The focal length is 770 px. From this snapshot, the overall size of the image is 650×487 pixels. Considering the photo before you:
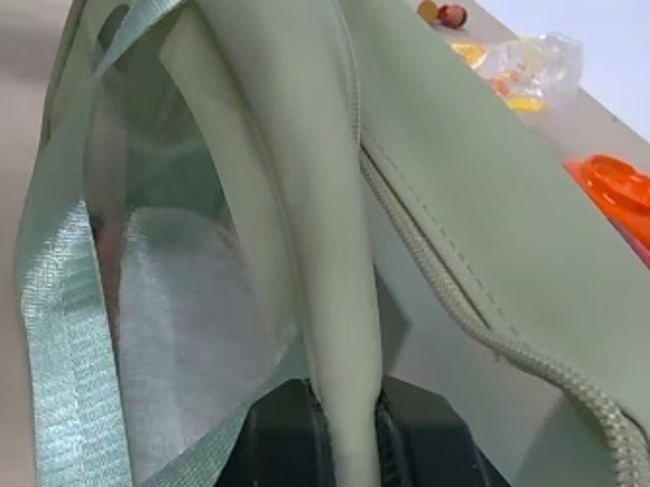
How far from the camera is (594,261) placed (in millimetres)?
122

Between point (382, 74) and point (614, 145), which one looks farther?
point (614, 145)

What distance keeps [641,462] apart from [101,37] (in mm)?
166

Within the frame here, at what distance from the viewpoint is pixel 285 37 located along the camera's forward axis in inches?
5.33

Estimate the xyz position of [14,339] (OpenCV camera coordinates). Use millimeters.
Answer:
(-109, 33, 260)

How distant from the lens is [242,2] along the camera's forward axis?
0.470 feet

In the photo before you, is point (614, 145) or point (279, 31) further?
point (614, 145)

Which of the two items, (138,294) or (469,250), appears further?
(138,294)

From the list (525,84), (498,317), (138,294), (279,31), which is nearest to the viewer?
(498,317)

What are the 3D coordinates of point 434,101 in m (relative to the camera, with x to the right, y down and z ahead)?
(0.020, -0.026, 0.146)

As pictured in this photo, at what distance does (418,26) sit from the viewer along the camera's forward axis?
162mm

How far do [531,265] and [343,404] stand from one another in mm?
48

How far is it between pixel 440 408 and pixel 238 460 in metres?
0.023

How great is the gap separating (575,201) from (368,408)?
2.53 inches

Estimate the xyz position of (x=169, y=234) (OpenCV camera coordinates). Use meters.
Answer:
(-0.045, -0.002, 0.219)

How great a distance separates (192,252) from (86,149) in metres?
0.041

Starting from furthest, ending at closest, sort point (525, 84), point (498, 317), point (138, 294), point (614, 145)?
point (614, 145), point (525, 84), point (138, 294), point (498, 317)

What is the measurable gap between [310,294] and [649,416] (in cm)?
4.5

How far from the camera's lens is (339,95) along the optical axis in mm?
128

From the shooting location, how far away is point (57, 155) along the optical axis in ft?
0.690

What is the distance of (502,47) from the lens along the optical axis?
1.747ft

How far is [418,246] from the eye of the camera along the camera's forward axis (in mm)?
115

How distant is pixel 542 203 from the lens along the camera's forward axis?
0.427ft
